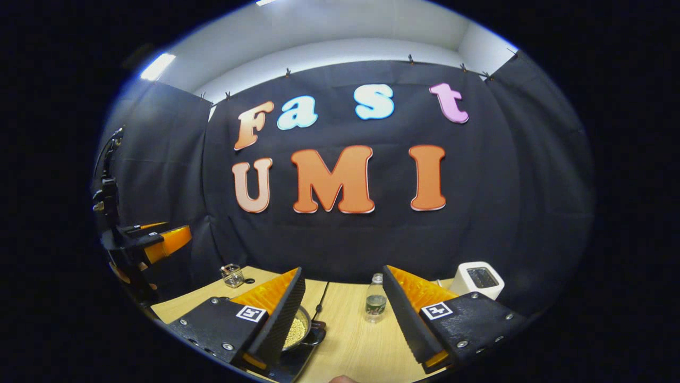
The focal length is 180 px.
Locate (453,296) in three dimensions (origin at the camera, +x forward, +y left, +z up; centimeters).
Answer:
(7.0, -6.7, -5.7)

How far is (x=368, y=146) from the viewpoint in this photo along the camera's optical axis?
0.633m

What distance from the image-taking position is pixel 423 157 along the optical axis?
590 millimetres

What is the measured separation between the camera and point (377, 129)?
0.615m

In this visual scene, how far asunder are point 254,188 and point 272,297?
831 mm

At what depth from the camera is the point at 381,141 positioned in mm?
619

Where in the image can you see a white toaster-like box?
[478, 279]

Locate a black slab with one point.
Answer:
(294,360)

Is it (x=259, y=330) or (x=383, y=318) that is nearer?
(x=259, y=330)

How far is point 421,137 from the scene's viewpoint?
0.579 m

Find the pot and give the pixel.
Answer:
(298, 329)

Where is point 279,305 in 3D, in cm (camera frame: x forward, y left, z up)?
(7.5, 2.9, -5.8)

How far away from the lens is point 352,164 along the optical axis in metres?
0.660

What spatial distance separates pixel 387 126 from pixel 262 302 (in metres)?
0.721

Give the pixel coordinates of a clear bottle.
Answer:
[375, 300]

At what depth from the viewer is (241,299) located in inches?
2.93

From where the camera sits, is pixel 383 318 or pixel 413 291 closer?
pixel 413 291

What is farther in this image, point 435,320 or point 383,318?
point 383,318

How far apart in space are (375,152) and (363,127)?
12.7 cm

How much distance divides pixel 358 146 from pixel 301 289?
2.100 ft

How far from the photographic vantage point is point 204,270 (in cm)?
81.9

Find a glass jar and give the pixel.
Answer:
(232, 275)
